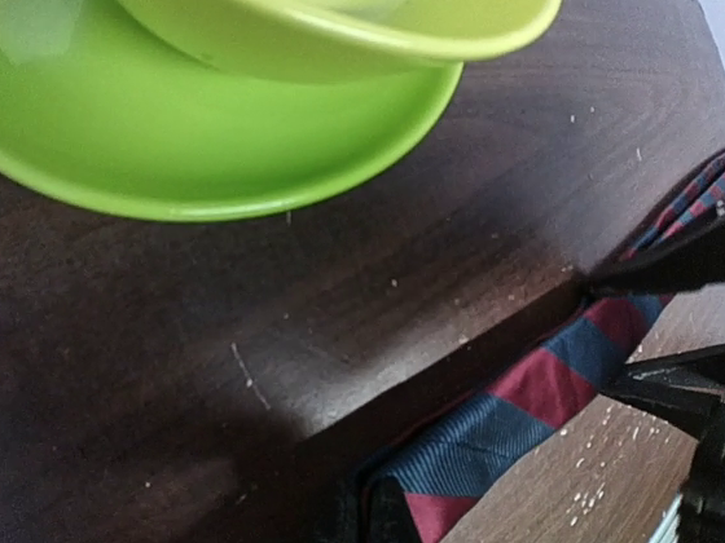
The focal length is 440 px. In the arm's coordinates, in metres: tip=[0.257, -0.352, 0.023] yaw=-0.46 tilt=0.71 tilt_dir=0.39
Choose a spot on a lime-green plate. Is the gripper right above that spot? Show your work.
Lime-green plate: pixel (61, 93)
Going straight down, the gripper lands at: (336, 476)
Error right in the image ≈ -0.069 m
Error up in the image ≈ 0.088 m
Image right, in the arm's axes = (cos(yaw), sin(yaw)) = (cos(-0.46), sin(-0.46)) = (0.896, -0.444)
Image up, in the arm's axes = (-sin(yaw), cos(yaw)) = (0.444, 0.896)
Move = error right × image right + error up × image up = -0.069 × (0.896, -0.444) + 0.088 × (0.444, 0.896) = (-0.023, 0.109) m
New position = tip + move = (0.257, -0.352) + (-0.023, 0.109) = (0.234, -0.243) m
Distance to move = √((-0.023)² + 0.109²) = 0.111 m
Lined up (within 0.02 m)? 0.111 ≥ 0.02, so no
